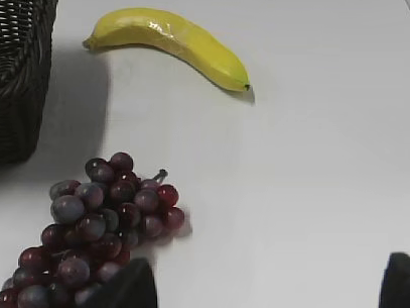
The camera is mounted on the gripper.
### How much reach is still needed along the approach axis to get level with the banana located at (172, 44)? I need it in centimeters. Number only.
43.3

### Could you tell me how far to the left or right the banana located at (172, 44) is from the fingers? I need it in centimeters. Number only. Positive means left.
9.5

